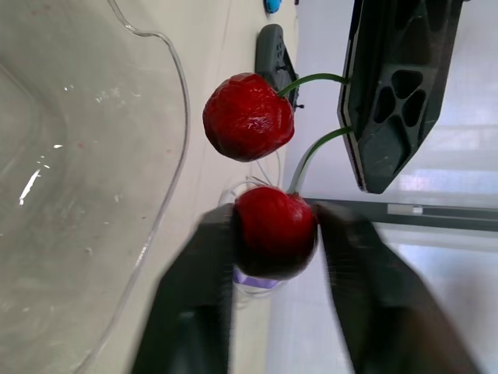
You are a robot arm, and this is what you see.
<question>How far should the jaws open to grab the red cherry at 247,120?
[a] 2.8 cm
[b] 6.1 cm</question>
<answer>a</answer>
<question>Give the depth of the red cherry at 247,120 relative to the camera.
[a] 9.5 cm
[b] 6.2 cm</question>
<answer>a</answer>
